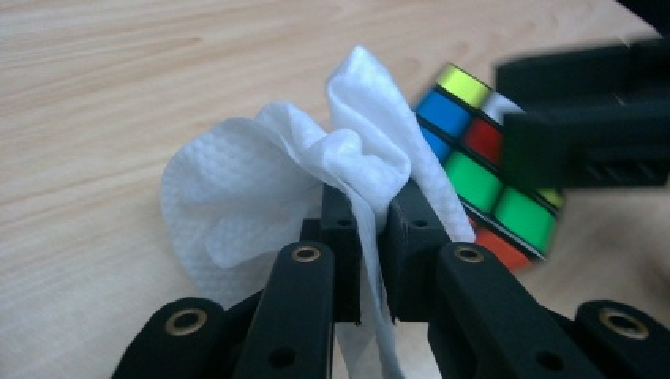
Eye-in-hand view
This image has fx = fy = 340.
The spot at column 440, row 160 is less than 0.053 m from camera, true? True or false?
False.

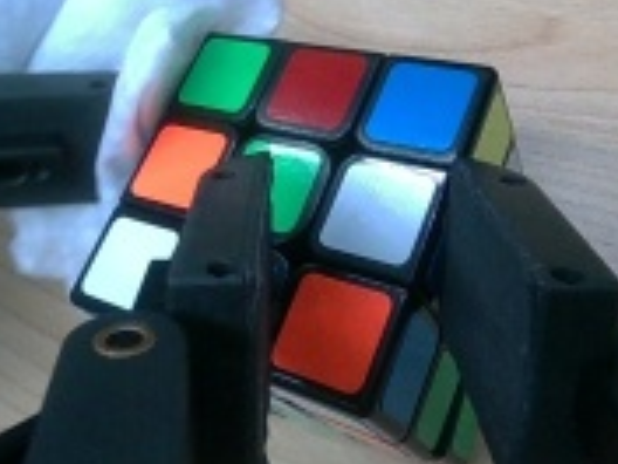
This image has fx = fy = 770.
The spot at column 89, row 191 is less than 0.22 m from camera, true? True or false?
True.

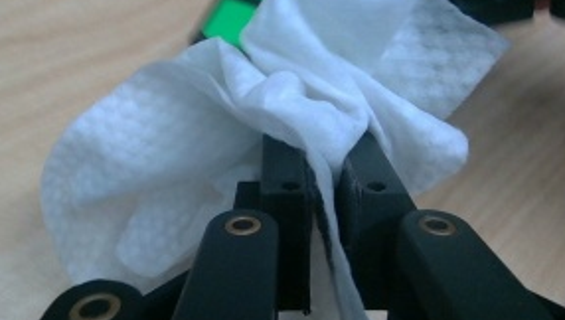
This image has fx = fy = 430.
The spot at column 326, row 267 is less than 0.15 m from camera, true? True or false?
True.

